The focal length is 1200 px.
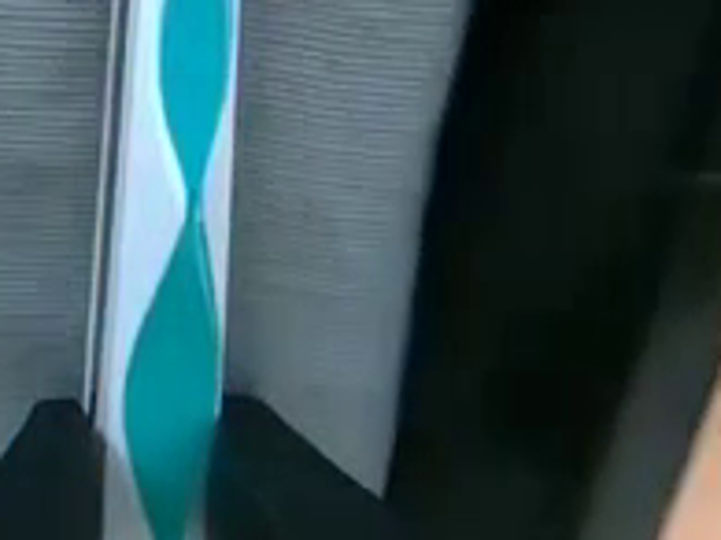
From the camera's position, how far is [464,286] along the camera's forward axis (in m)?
0.113

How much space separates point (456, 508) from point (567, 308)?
24 mm

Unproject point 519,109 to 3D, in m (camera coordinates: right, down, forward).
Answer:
(0.012, -0.013, 0.105)

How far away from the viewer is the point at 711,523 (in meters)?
0.142

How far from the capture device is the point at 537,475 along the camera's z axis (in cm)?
11.5

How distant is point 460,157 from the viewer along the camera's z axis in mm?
106

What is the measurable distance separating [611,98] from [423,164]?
1.5 centimetres

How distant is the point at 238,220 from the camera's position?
4.10 inches

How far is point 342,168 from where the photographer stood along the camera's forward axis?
4.08 inches

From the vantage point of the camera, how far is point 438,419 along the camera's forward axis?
0.119 meters

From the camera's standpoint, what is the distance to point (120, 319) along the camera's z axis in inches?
3.93

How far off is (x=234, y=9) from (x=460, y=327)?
3.7 cm

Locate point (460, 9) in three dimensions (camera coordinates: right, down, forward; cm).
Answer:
(0.7, -2.1, 10.0)

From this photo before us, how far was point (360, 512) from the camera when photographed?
0.085 metres

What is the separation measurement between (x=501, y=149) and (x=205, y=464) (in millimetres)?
36

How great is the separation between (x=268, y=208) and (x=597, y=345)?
30mm

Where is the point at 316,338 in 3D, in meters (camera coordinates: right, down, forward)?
(-0.004, 0.006, 0.111)
